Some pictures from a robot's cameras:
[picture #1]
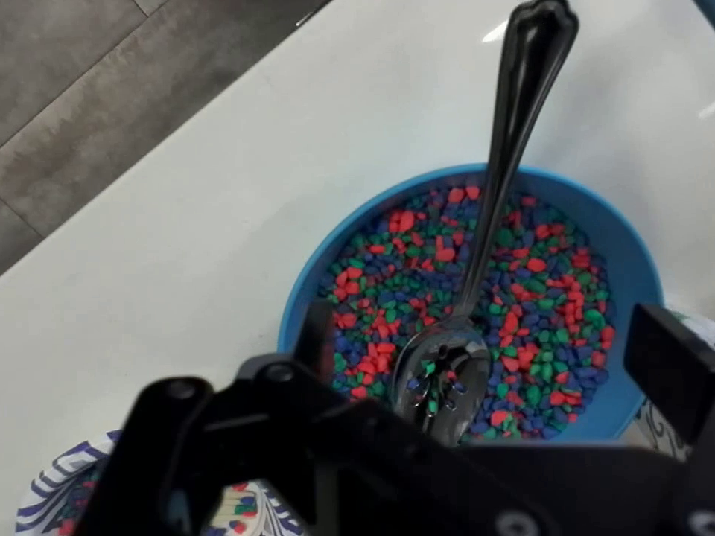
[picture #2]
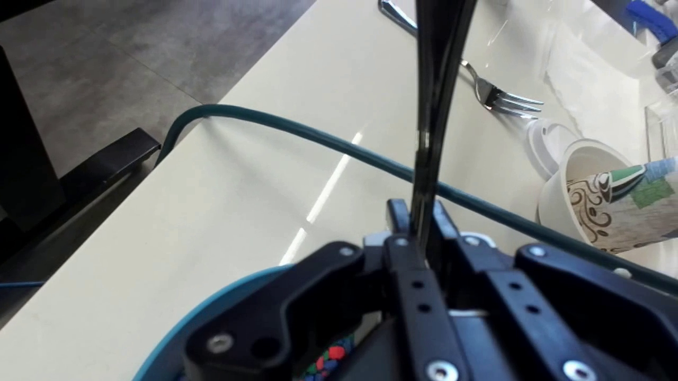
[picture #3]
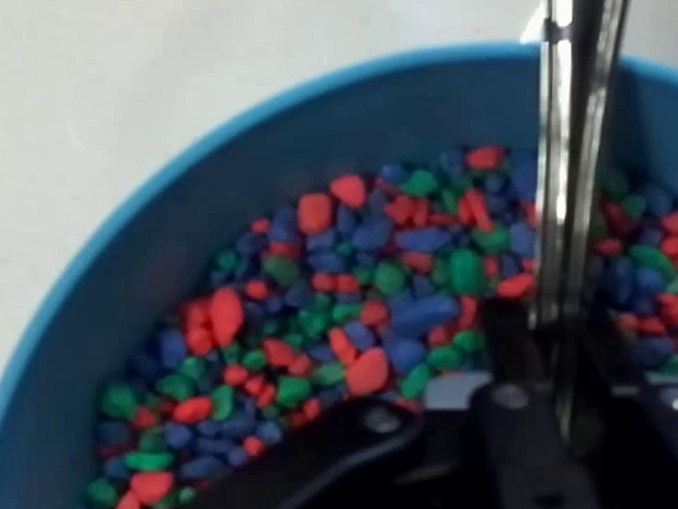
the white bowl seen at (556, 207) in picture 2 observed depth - 0.34 m
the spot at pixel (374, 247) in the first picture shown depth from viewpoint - 0.25 m
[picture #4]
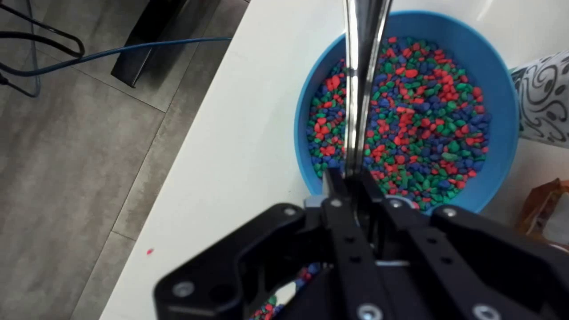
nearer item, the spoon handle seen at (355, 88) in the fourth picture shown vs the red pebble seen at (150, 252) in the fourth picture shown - the spoon handle
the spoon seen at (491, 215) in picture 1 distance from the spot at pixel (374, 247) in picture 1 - 0.06 m
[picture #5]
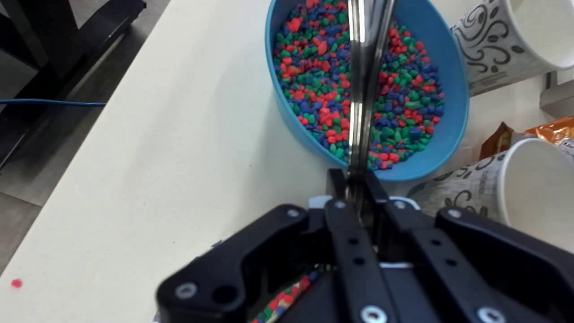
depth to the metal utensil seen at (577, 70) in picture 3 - 0.14 m
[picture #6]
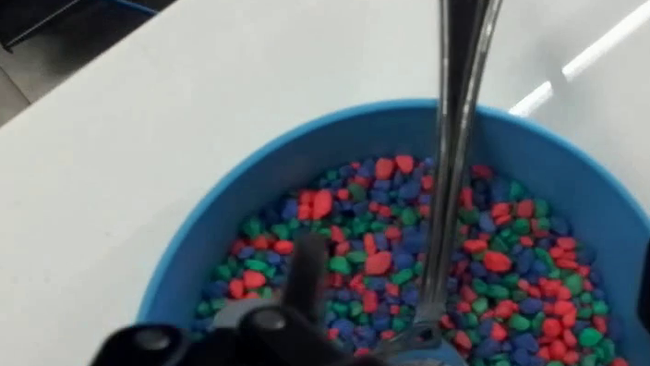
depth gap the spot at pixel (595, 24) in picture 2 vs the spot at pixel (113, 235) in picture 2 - 0.43 m
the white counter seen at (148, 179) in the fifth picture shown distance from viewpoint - 0.22 m
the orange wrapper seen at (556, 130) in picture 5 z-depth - 0.34 m
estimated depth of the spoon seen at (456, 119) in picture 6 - 0.19 m
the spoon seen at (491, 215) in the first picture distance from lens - 0.22 m
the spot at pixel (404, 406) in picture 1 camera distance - 0.25 m
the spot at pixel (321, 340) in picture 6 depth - 0.11 m
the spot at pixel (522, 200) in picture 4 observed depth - 0.32 m
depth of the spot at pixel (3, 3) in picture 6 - 0.96 m
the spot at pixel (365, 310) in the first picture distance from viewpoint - 0.26 m
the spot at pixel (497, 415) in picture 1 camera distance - 0.28 m
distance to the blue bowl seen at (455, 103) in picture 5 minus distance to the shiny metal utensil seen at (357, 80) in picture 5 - 0.13 m
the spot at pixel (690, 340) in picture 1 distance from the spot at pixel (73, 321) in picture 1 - 0.28 m
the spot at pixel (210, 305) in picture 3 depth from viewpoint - 0.17 m
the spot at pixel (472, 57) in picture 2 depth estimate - 0.46 m
